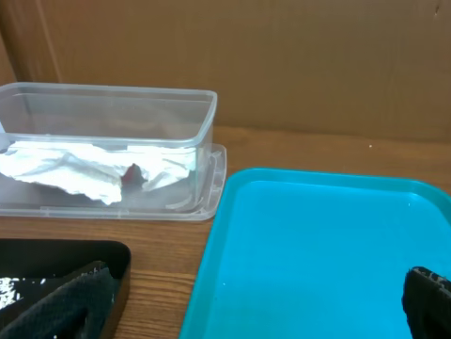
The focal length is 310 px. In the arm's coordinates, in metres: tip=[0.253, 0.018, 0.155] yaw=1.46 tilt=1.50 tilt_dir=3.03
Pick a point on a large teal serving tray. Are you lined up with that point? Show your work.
Large teal serving tray: at (316, 231)
Where the gripper would land if lowered straight down: below the image
Offset right in the image ≈ 0.076 m
Offset up in the image ≈ 0.209 m
Image right, in the arm's axes = (cos(yaw), sin(yaw)) = (cos(1.46), sin(1.46)) = (0.111, 0.994)
Image up, in the arm's axes = (-sin(yaw), cos(yaw)) = (-0.994, 0.111)
Move = offset right × image right + offset up × image up = 0.076 × (0.111, 0.994) + 0.209 × (-0.994, 0.111) = (-0.199, 0.099) m
New position = tip + move = (0.253, 0.018) + (-0.199, 0.099) = (0.054, 0.117) m
Distance to move = √((-0.199)² + 0.099²) = 0.222 m
Lined up (within 0.02 m)? 0.222 ≥ 0.02, so no
